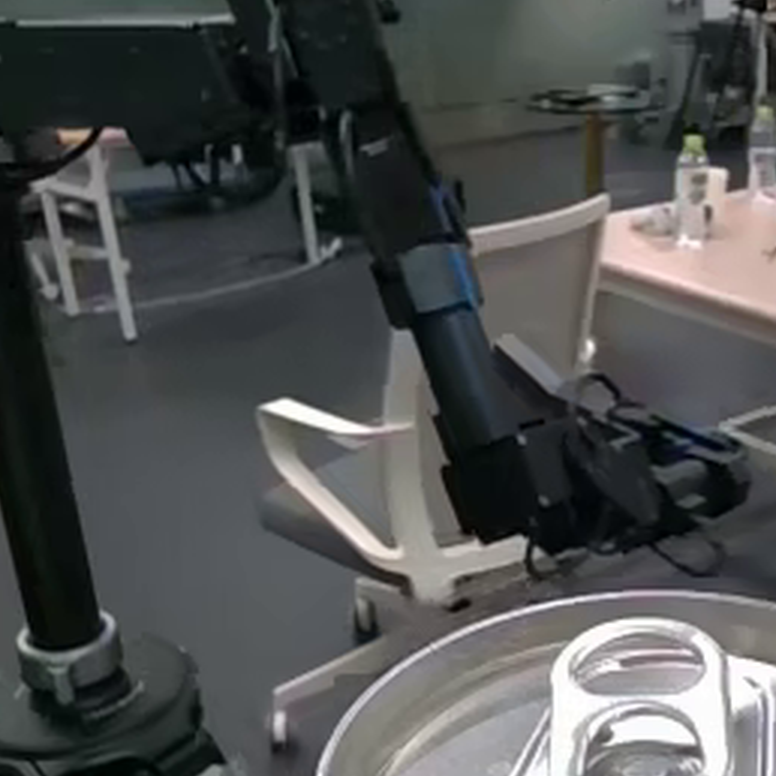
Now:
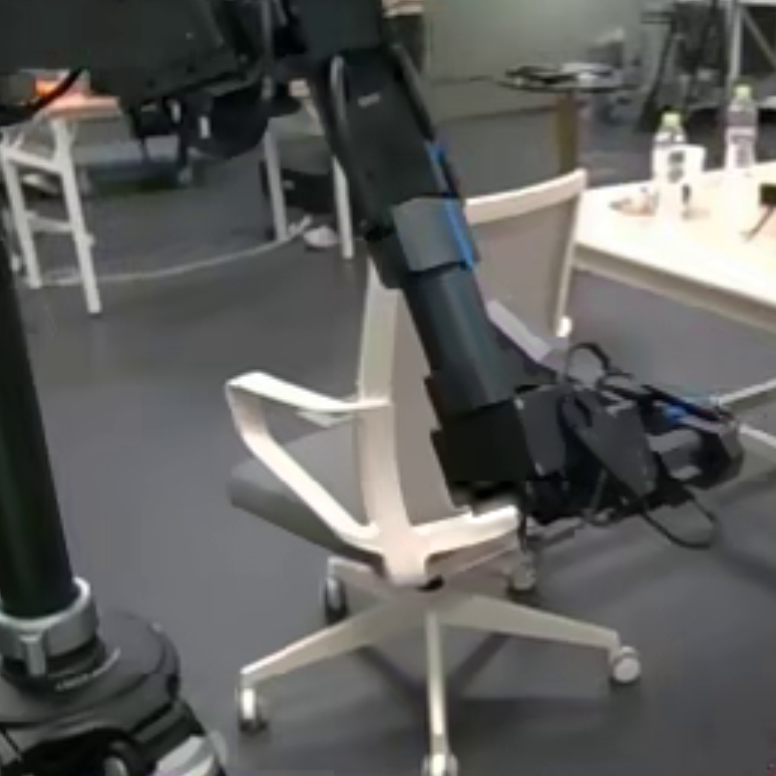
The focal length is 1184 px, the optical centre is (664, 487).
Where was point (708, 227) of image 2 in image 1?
[730, 247]
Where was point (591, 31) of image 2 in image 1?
[617, 52]
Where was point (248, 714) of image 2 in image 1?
[278, 736]
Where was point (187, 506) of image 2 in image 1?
[220, 528]
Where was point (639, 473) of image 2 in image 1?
[643, 505]
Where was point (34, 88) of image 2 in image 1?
[60, 144]
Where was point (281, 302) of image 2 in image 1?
[312, 324]
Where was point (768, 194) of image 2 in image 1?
out of view
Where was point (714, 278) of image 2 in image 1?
[735, 299]
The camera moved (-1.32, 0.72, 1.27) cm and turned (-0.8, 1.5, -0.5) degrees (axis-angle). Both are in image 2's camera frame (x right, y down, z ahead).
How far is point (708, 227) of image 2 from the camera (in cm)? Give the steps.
Match in image 1: (730, 247)
Lens distortion: small
With the camera's turn undone = (730, 247) rotated by (0.8, -1.5, 0.5) degrees = (701, 230)
Disparity in x = 701 - 708 = -7 px, too small to triangulate
Estimated depth ≈ 227.5 cm
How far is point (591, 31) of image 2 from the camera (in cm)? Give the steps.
Match in image 1: (617, 52)
Lens distortion: small
With the camera's turn undone = (617, 52) rotated by (0.8, -1.5, 0.5) degrees = (589, 32)
Disparity in x = 589 - 591 = -2 px, too small to triangulate
Estimated depth ≈ 774.3 cm
